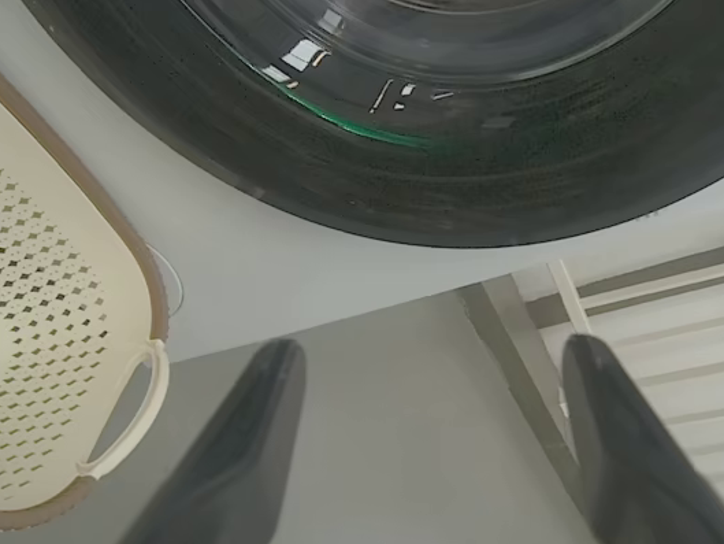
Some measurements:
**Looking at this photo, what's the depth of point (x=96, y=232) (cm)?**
50.2

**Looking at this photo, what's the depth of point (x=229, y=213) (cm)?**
49.5

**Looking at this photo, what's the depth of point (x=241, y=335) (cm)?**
58.9

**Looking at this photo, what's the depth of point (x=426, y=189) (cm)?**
40.0

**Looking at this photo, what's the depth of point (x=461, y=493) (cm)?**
122.1

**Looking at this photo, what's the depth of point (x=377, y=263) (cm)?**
50.7

